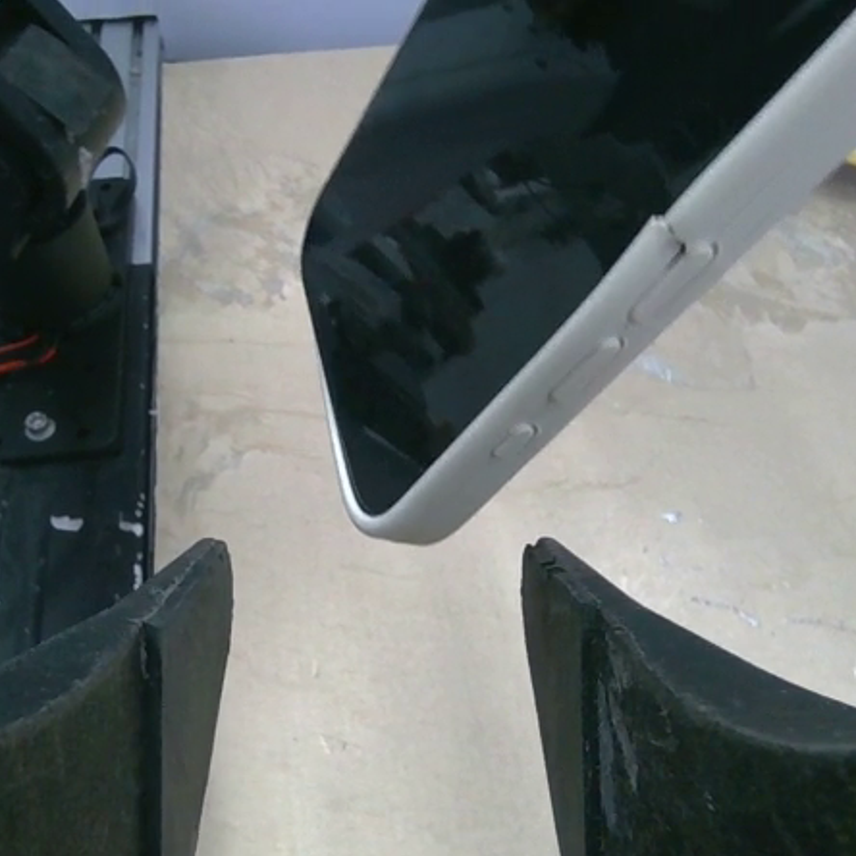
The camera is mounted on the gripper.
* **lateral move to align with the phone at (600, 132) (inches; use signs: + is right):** 1
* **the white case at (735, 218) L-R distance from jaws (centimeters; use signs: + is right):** 4
